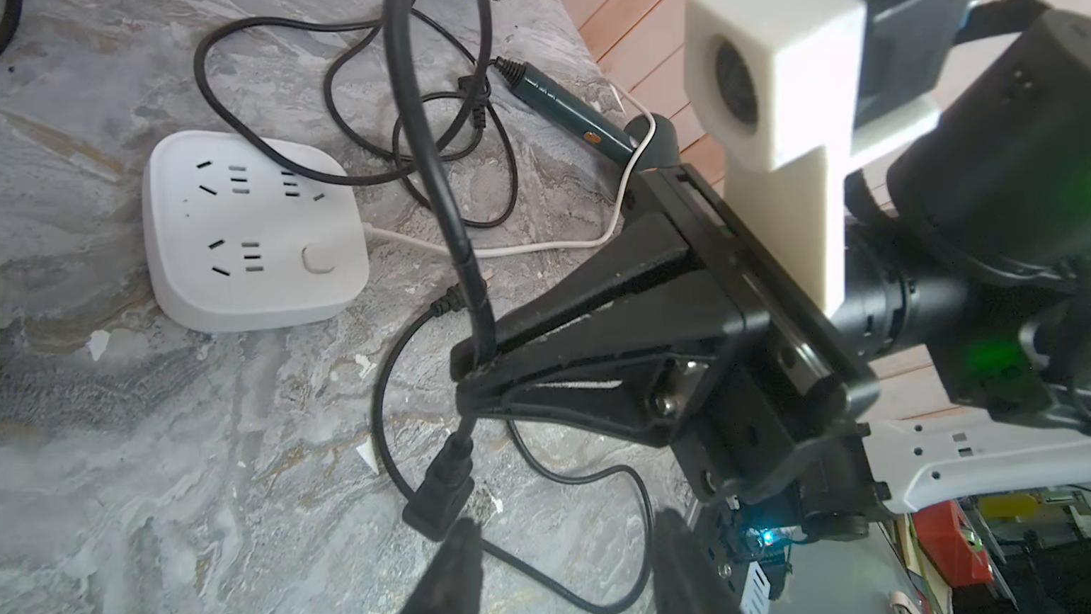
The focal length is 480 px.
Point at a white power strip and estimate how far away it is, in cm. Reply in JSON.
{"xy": [257, 251], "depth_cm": 24.0}
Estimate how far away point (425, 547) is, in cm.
27.0
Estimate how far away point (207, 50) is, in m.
0.293
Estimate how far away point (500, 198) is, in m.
0.429
